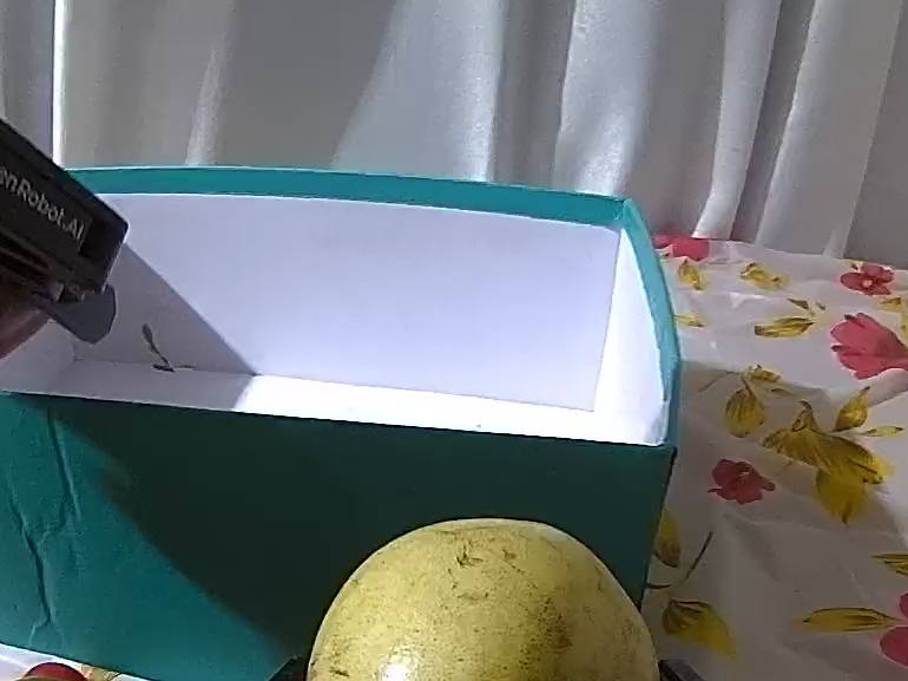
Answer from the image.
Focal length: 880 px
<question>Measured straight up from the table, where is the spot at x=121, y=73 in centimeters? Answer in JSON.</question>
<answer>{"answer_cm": 11}</answer>
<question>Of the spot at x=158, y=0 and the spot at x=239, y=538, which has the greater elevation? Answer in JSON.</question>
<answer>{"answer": "spot at x=158, y=0"}</answer>
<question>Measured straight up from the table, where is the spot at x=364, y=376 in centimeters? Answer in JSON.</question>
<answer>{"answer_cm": 0}</answer>
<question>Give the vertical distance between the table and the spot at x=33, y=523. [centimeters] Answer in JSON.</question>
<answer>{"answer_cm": 6}</answer>
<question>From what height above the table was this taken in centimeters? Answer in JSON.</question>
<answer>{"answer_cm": 21}</answer>
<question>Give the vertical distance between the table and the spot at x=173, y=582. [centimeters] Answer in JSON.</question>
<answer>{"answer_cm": 5}</answer>
